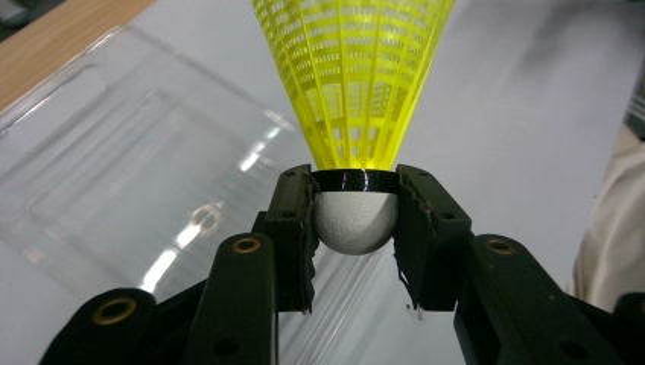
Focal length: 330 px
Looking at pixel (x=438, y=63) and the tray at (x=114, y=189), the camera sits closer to the tray at (x=114, y=189).
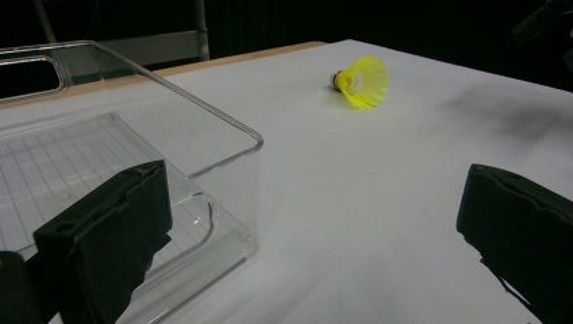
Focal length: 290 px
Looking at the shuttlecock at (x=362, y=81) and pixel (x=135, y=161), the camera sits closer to pixel (x=135, y=161).
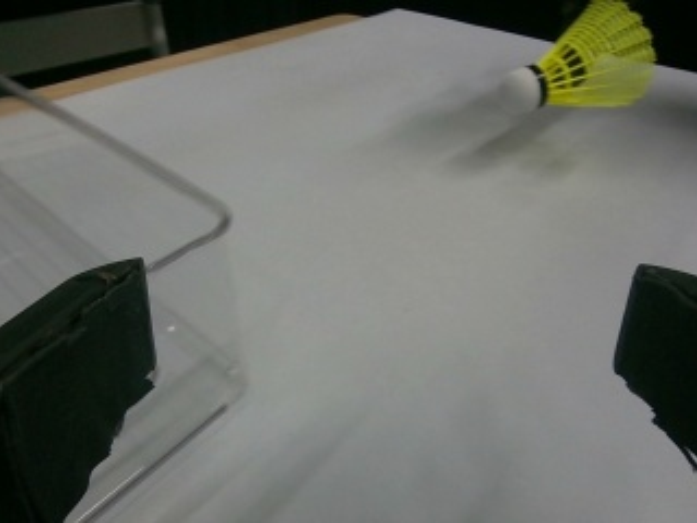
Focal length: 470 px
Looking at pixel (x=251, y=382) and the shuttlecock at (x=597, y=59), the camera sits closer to pixel (x=251, y=382).
